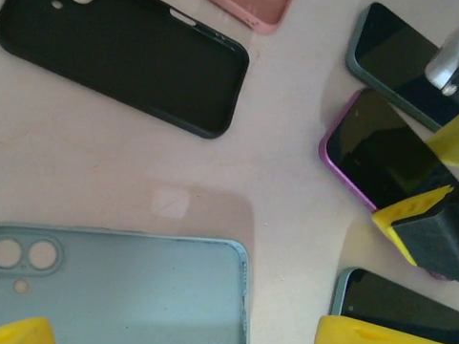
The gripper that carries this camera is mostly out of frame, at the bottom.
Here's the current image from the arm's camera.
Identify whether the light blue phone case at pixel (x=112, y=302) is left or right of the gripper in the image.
I'm going with left.
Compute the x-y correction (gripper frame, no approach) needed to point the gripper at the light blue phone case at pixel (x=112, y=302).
Aligning the claw with the light blue phone case at pixel (x=112, y=302) in gripper coordinates takes 3.8 centimeters left and 6.8 centimeters down.
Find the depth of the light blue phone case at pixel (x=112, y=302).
The light blue phone case at pixel (x=112, y=302) sits about 20.3 centimeters away.
